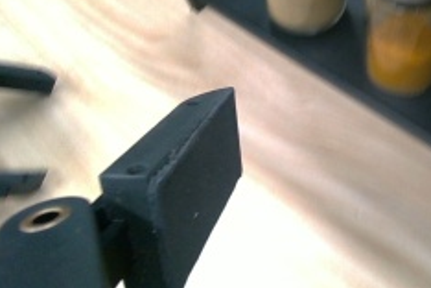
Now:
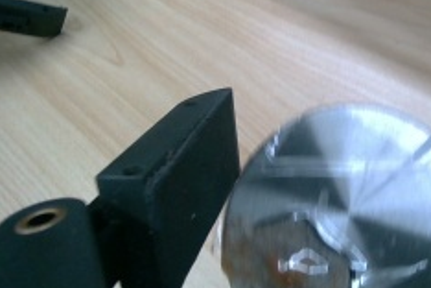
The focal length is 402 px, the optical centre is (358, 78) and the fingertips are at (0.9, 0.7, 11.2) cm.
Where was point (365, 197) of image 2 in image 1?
out of view
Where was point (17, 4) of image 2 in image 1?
out of view
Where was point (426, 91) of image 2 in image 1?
[380, 274]
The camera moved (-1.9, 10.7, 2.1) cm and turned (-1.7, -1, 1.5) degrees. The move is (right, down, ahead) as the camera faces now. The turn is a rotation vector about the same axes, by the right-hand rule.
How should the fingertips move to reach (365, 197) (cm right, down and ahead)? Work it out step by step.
Same point in image 1: out of view, so can't triangulate
Depth ~ 9.6 cm
Right of the camera = (x - centre x) * depth / focal length = (365 - 358) * 9.6 / 402 = 0.2 cm
Down from the camera = (y - centre y) * depth / focal length = (197 - 78) * 9.6 / 402 = 2.8 cm
Offset = (right, down, depth) - fingertips = (0.2, 2.8, 9.6) - (0.9, 0.7, 11.2) = (-0.7, 2.1, -1.6) cm
Between the fingers? maybe
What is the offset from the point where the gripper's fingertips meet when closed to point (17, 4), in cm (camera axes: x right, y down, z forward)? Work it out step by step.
Same point in image 1: out of view, so can't triangulate
Depth ~ 24.3 cm
Right of the camera ~ -20.9 cm
Down from the camera ~ -4.5 cm
Offset = (right, down, depth) - fingertips = (-20.9, -4.5, 24.3) - (0.9, 0.7, 11.2) = (-21.8, -5.2, 13.1) cm
Between the fingers? no
